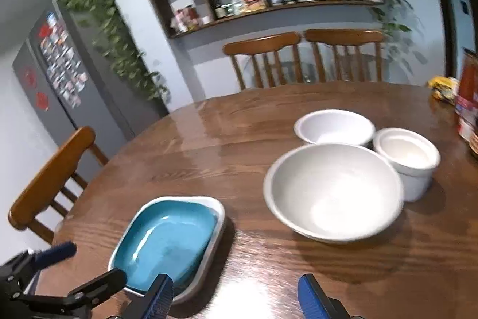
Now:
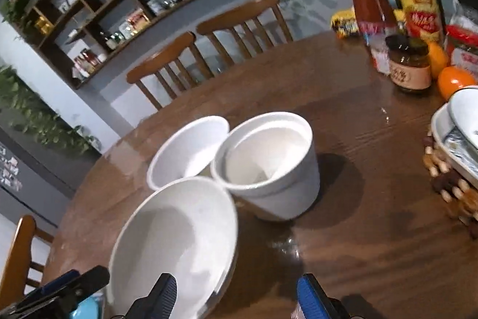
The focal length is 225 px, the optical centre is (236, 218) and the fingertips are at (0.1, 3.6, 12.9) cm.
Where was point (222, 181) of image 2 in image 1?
[386, 155]
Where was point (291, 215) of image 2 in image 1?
[408, 196]
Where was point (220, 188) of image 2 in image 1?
[384, 160]
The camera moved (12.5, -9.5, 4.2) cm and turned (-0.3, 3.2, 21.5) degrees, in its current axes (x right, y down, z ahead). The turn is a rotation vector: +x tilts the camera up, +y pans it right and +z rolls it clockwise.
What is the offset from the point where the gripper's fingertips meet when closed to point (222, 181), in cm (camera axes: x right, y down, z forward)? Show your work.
Same point in image 1: (386, 155)
Lens distortion: too large to triangulate
Estimated depth ≈ 16.4 cm
Right of the camera = (x - centre x) · depth / focal length = (222 - 236) · 16.4 / 225 = -1.0 cm
Down from the camera = (y - centre y) · depth / focal length = (181 - 218) · 16.4 / 225 = -2.7 cm
Offset = (right, down, depth) - fingertips = (-1.0, -2.7, 16.4) - (0.1, 3.6, 12.9) = (-1.1, -6.3, 3.5) cm
Between the fingers? no
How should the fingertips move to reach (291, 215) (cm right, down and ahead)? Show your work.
Same point in image 1: (408, 196)
Lens distortion: too large to triangulate
Estimated depth ≈ 18.1 cm
Right of the camera ≈ 4.6 cm
Down from the camera ≈ -0.3 cm
Offset = (right, down, depth) - fingertips = (4.6, -0.3, 18.1) - (0.1, 3.6, 12.9) = (4.5, -3.9, 5.2) cm
Between the fingers? no
